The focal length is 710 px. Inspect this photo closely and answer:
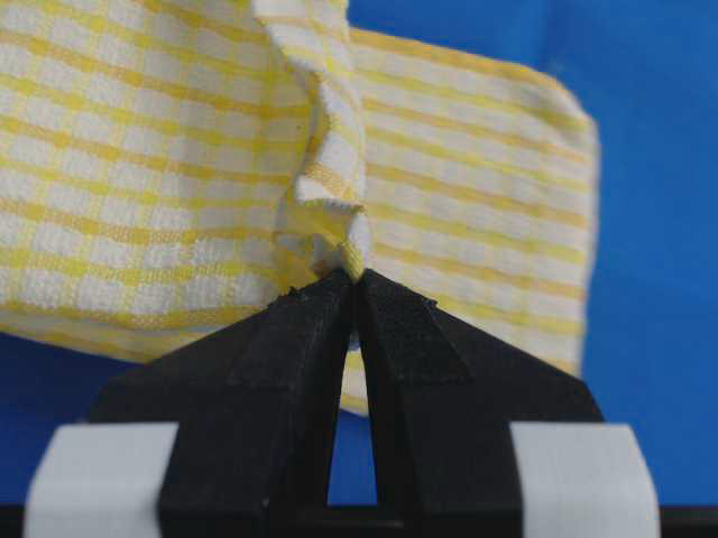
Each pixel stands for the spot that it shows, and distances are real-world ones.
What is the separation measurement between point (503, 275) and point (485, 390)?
162 millimetres

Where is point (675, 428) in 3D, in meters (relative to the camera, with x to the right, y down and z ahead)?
(0.115, 0.057, 0.248)

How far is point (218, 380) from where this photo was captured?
0.10 m

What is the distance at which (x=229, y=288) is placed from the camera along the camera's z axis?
21.6 centimetres

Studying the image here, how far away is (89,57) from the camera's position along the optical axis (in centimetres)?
23.8

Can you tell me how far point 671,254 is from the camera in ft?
0.89

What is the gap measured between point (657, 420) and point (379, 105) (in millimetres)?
148

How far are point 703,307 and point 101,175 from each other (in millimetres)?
221

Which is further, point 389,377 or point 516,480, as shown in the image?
point 389,377

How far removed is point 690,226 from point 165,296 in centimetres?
20.0

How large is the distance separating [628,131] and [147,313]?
7.75 inches

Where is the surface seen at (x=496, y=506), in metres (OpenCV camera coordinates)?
(0.015, 0.025, 0.073)

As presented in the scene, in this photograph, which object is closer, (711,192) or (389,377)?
(389,377)

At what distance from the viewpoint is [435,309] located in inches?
5.05

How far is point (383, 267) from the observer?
0.24 m

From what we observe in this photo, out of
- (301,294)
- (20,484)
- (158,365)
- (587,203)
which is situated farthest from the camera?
(587,203)

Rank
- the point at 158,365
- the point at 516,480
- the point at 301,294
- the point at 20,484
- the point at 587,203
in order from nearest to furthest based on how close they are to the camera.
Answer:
1. the point at 516,480
2. the point at 158,365
3. the point at 301,294
4. the point at 20,484
5. the point at 587,203

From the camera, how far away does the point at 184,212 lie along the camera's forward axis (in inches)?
9.02

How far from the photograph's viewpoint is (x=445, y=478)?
8.0cm

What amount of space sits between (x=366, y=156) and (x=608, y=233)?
0.315 feet

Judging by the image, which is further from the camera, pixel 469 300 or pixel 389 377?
pixel 469 300

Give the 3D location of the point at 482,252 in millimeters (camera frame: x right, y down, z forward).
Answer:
(48, -4, 250)

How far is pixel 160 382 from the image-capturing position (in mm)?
93
